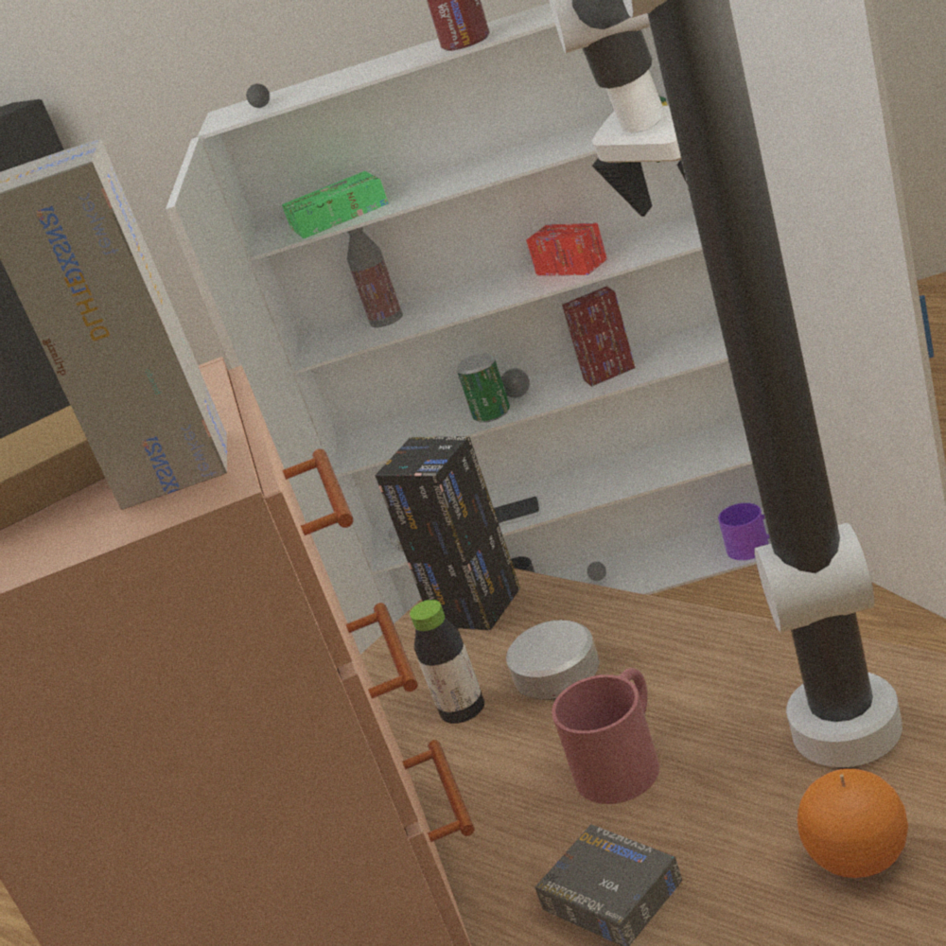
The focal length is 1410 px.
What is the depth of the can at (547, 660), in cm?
133.1
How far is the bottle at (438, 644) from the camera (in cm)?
139.9
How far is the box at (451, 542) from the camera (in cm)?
146.6
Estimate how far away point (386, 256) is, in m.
2.595
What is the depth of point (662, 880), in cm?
106.2
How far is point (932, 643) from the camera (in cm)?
239.6
